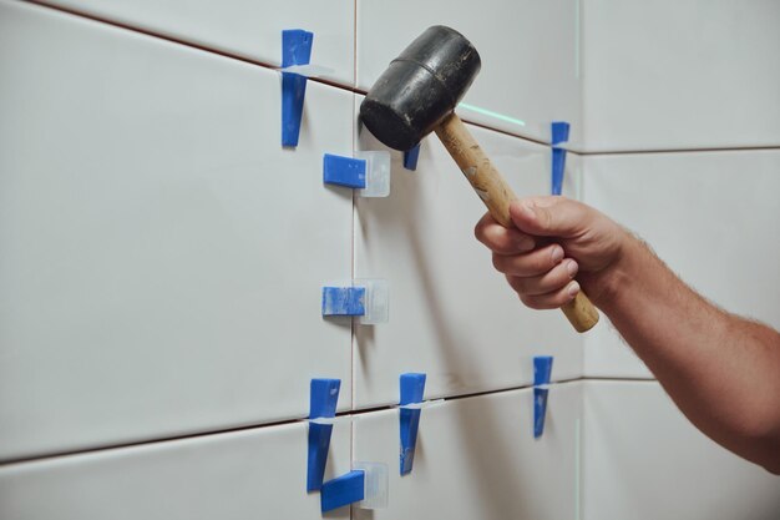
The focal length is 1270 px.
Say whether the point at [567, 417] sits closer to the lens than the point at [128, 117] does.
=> no
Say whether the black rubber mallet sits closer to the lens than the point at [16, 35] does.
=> no
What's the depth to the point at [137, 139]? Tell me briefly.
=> Roughly 98.5 cm.
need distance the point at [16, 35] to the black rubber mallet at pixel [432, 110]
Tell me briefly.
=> Approximately 35.7 cm.
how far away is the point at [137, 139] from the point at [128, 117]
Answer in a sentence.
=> That's roughly 1.8 cm.
